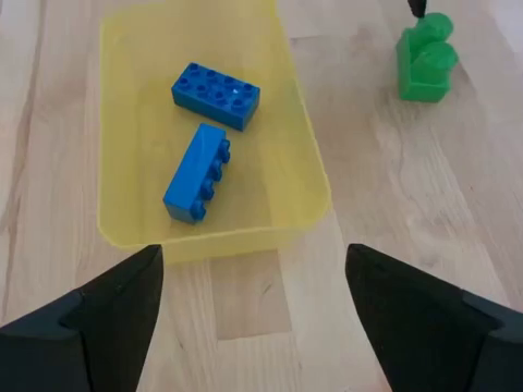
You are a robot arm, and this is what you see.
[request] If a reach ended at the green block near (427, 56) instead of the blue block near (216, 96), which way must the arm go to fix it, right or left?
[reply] Left.
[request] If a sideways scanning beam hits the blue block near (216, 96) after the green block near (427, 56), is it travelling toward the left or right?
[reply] Left.
